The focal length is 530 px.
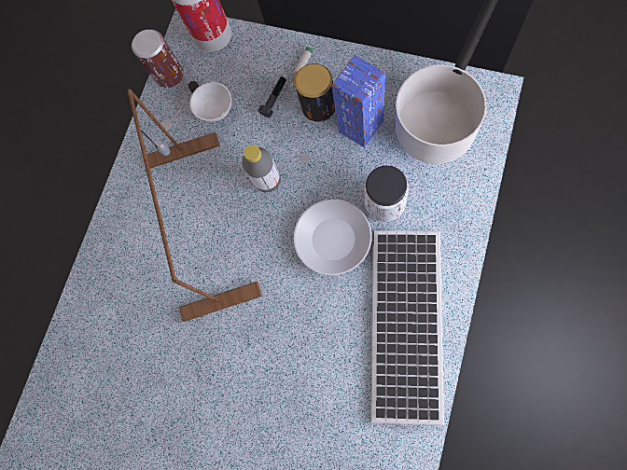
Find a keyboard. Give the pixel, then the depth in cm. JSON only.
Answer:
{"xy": [407, 328], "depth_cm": 97.7}

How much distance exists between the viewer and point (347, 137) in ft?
3.610

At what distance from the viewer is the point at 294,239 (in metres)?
1.034

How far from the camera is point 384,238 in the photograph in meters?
1.021

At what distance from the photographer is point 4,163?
1.928 m

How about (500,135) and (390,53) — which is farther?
(390,53)

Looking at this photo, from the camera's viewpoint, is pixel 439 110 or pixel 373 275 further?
pixel 439 110

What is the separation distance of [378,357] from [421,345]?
8.2 centimetres

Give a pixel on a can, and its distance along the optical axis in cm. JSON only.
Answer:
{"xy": [158, 58], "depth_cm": 107.5}

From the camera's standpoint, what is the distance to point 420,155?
3.419ft

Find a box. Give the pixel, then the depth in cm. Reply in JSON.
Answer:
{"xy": [359, 100], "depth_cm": 91.1}

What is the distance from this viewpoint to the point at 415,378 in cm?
95.0

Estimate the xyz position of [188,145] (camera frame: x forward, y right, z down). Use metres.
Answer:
(1.125, -0.263, -0.189)

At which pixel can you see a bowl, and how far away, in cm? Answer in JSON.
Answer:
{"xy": [211, 102], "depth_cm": 115.3}

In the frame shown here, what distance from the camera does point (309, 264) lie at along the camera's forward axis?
1.020 m

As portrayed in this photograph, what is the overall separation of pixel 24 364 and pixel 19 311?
176 mm

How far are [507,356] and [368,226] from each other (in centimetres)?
82.0

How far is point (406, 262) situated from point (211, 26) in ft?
2.080

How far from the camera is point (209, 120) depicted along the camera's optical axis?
1.110 metres

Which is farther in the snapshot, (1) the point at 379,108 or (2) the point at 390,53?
(2) the point at 390,53

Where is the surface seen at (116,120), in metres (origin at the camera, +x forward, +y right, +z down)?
(1.922, -0.703, -0.409)
